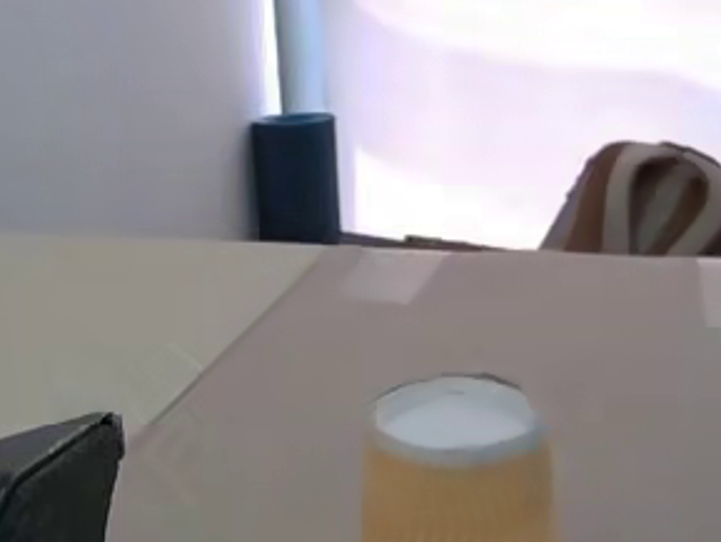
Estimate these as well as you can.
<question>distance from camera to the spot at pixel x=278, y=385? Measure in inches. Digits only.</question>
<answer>20.2</answer>
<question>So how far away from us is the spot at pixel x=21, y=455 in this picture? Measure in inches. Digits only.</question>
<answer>3.1</answer>
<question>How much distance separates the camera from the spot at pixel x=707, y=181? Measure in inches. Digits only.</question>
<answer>55.1</answer>
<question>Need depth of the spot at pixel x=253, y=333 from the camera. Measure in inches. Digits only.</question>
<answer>23.3</answer>
